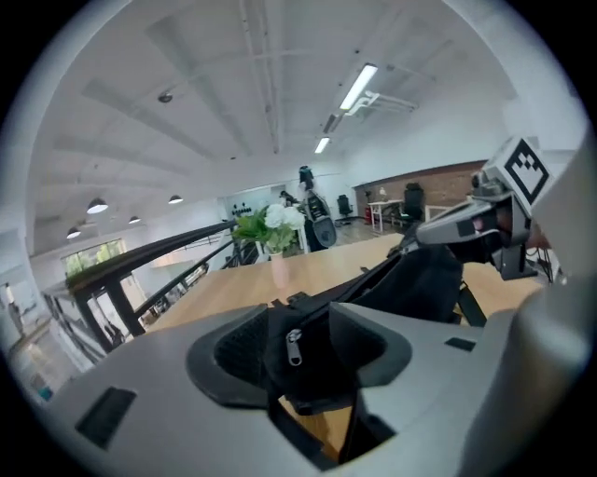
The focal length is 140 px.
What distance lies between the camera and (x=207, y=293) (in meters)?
0.51

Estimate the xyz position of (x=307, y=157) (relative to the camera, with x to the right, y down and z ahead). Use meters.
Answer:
(0.332, -3.165, 5.152)

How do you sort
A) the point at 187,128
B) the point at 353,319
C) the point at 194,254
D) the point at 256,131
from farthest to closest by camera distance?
the point at 194,254 > the point at 256,131 > the point at 187,128 > the point at 353,319

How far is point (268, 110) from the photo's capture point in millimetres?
2525

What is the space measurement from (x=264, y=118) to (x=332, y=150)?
3.01m

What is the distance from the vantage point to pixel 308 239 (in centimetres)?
222.3

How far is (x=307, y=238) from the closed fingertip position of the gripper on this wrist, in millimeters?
2097

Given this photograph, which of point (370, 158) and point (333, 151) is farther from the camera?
point (333, 151)

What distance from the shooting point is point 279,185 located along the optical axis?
542.1 cm

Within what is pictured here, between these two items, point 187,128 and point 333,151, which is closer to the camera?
point 187,128

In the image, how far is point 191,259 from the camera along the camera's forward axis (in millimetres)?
4507

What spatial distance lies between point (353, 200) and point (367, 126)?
9.219 ft

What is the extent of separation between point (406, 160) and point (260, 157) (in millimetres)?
4936

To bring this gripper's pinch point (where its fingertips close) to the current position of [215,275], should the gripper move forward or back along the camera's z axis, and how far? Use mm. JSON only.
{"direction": "forward", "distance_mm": 579}

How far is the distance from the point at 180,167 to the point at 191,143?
1495 mm

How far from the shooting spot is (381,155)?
3195 mm

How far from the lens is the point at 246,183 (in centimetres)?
522.5

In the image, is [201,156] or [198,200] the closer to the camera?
[201,156]

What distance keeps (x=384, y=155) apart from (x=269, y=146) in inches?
152.78

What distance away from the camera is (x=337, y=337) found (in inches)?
3.11

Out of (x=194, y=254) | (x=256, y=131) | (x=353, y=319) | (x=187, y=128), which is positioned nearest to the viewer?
(x=353, y=319)

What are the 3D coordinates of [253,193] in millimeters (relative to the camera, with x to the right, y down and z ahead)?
(-1882, -1817, 5502)

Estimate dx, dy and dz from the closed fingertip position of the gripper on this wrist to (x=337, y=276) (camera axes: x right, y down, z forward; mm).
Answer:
(128, 86, 373)

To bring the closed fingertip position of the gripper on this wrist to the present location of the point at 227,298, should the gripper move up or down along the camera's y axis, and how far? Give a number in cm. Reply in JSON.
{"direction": "down", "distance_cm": 17.1}

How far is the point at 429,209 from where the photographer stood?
1.90 m

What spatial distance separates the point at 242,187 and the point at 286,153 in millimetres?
2225

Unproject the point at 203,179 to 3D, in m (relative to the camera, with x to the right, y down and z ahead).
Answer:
(-3.829, -2.342, 4.805)
